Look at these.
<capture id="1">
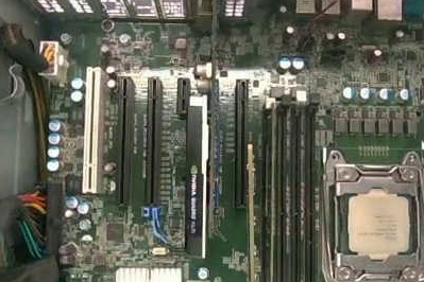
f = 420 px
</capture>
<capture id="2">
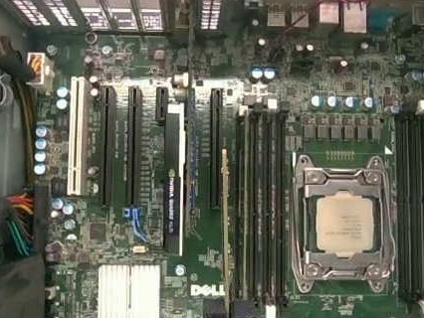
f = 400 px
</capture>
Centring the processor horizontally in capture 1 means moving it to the left.
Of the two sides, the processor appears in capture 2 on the right.
